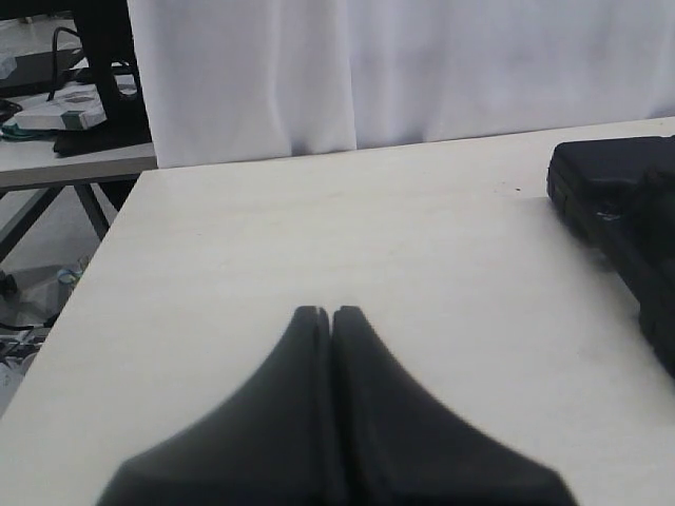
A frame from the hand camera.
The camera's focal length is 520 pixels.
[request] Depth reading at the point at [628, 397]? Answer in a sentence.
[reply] In camera coordinates, the point at [628, 397] has a depth of 32.6 centimeters.
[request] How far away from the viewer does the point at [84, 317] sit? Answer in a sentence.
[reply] Seen from the camera, the point at [84, 317] lies at a depth of 43.1 centimeters.
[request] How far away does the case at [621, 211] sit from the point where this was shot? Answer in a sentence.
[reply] In this image, the depth of the case at [621, 211] is roughly 42.4 centimeters.
